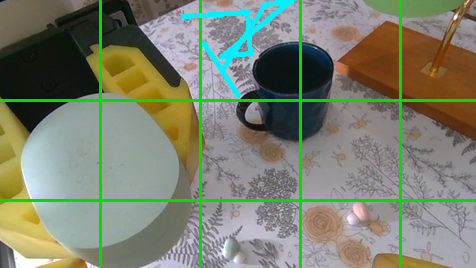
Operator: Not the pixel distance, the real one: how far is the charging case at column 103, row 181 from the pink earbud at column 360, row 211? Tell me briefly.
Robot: Estimated: 297 millimeters.
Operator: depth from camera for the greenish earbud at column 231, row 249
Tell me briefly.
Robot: It's 329 millimeters away.
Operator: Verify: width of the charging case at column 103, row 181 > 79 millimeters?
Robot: Nope.
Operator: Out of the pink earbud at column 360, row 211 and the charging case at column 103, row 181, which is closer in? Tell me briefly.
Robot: Looks like the charging case.
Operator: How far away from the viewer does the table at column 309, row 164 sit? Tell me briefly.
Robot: 387 millimeters.
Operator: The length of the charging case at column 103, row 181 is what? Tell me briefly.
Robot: close to 57 millimeters
